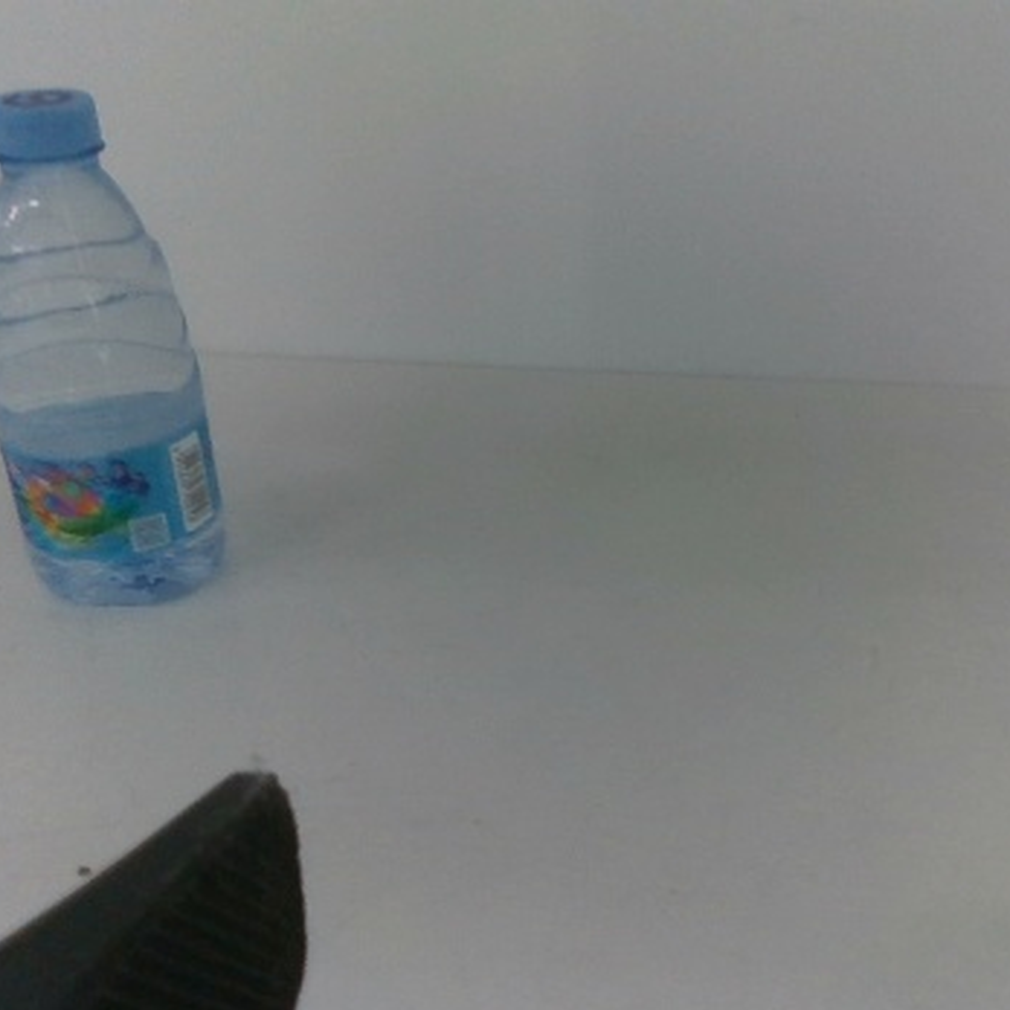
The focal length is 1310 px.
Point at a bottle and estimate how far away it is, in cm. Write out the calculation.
Location: (88, 352)
Edges: (44, 90), (130, 602)
Apparent span = √((130 − 44)² + (602 − 90)²) = 519 px
Physical span ≈ 16.3 cm
Distance from the camera = focal length × physical span ÷ apparent span = 1310 × 16.3 ÷ 519 = 41.1 cm
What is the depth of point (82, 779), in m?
0.37
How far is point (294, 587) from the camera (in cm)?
46.2
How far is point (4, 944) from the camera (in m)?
0.09
